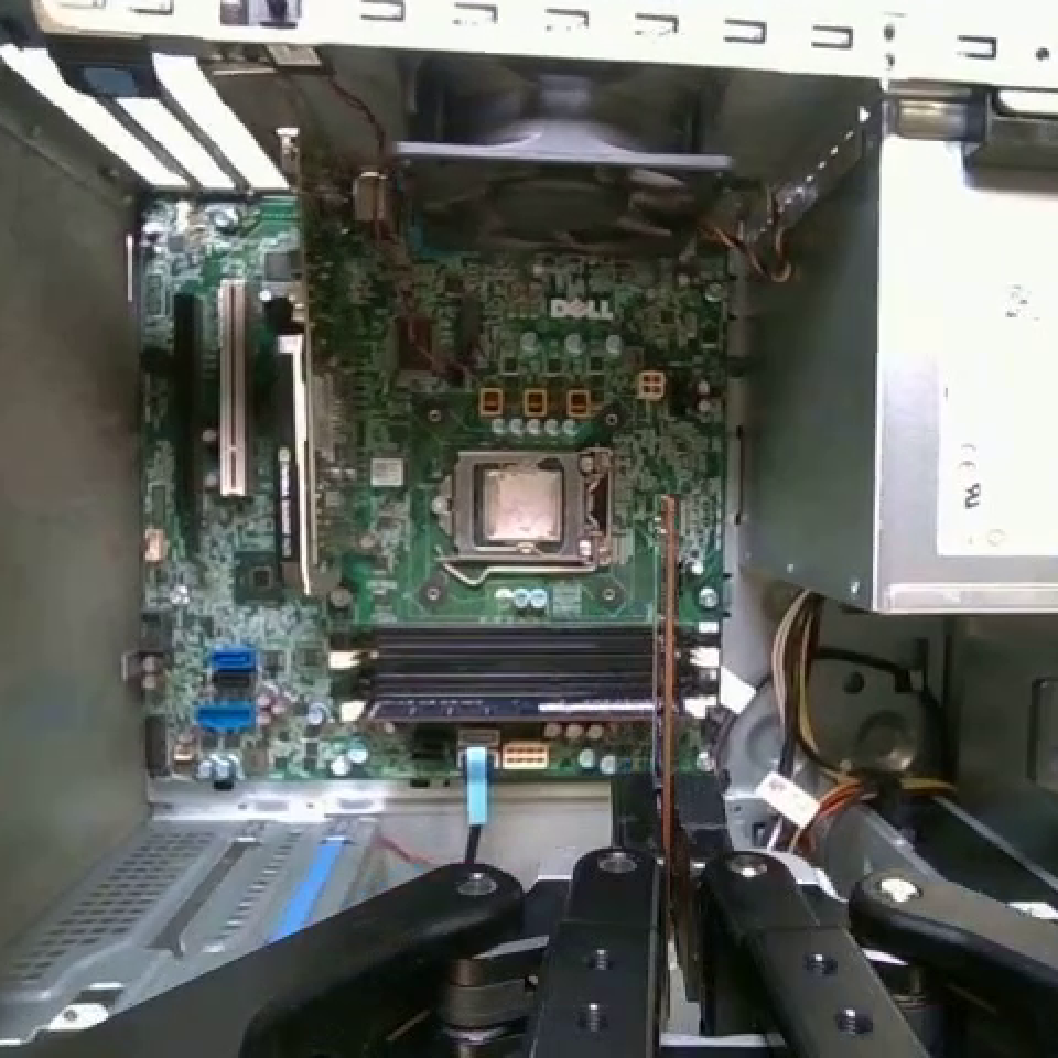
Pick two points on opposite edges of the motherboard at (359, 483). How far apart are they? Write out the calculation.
Physical span: about 24.3 cm
Opposite edges: (145, 480), (722, 489)
Apparent span = sqrt((722 - 145)^2 + (489 - 480)^2) = 577 px
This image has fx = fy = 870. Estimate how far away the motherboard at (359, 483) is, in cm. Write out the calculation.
Distance = focal length * physical span / apparent span = 870 * 24.3 / 577 = 36.6 cm
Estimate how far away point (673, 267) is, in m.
0.372
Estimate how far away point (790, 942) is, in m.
0.100
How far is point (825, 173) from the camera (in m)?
0.273
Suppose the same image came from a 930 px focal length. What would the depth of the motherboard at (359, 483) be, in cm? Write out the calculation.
Distance = focal length * physical span / apparent span = 930 * 24.3 / 577 = 39.2 cm
